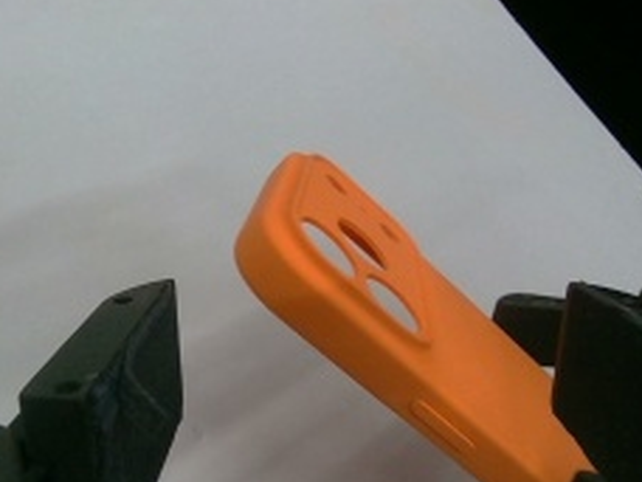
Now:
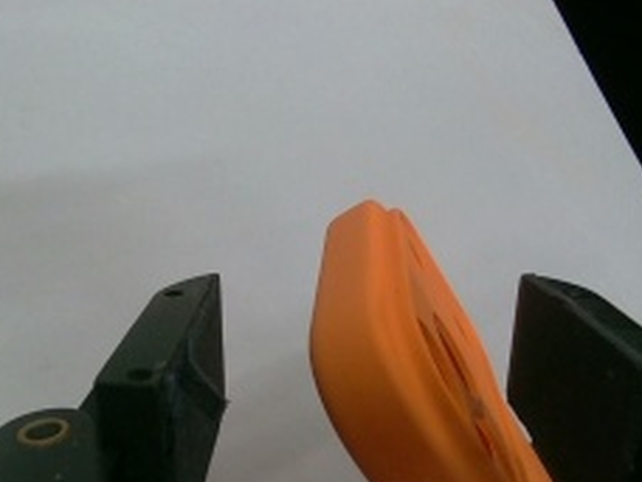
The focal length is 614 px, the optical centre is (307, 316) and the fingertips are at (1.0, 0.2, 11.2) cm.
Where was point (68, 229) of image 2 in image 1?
[59, 257]
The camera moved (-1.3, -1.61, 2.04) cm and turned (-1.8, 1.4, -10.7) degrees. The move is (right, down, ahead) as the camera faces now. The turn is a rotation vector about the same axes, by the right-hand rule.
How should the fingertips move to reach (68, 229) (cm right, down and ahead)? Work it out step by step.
Same point in image 1: (59, 257)
Lens distortion: small
Corrected for the turn = (59, 257) rotated by (1.8, -1.4, 10.7) degrees = (58, 190)
Disparity in y = 190 - 229 = -39 px
Pixels from centre = 190 - 316 = -126 px
Depth = (focal length * move down - pixels from centre * move ahead) / disparity = (614 * (-1.61) - (-126) * 2.04) / (-39) = (-988.54 - (-257.04)) / (-39) = -731.5 / (-39) = 18.8 cm
Right of the camera = (x - centre x) * depth / focal length = (68 - 307) * 18.8 / 614 = -7.3 cm
Down from the camera = (y - centre y) * depth / focal length = (229 - 316) * 18.8 / 614 = -2.7 cm
Offset = (right, down, depth) - fingertips = (-7.3, -2.7, 18.8) - (1.0, 0.2, 11.2) = (-8.3, -2.9, 7.6) cm
Is that point where the fingertips would close? no
